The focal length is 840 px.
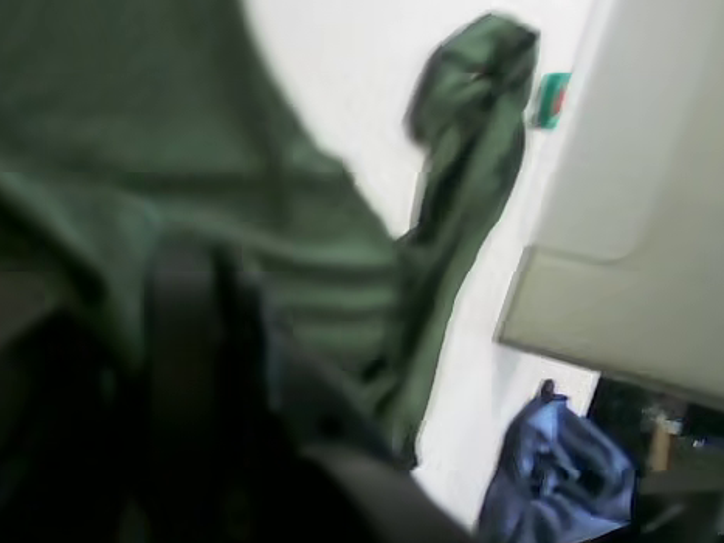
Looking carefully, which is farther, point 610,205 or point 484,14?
point 610,205

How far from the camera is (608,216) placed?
36.59 inches

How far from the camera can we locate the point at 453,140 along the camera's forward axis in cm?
58.9

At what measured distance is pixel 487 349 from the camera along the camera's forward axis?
0.919 metres

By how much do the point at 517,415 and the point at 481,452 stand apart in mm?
144

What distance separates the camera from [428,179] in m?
0.570

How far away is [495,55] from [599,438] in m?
0.824

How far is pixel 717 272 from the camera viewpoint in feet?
2.946

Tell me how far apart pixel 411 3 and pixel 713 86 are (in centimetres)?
52.5

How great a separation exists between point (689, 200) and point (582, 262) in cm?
10.9

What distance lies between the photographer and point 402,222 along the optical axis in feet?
1.794

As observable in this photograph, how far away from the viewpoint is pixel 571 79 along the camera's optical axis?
959 mm

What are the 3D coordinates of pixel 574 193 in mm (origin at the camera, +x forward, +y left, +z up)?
(942, -205, 76)

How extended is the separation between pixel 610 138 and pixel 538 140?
0.306 feet

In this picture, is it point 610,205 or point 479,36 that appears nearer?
point 479,36

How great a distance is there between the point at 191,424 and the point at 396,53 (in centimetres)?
41.8

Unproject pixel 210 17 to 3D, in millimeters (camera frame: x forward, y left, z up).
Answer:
(277, 50, 82)

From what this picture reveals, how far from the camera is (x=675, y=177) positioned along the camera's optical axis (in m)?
0.921

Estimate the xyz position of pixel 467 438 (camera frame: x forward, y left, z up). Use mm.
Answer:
(919, -104, -175)

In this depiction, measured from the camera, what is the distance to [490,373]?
0.955 meters
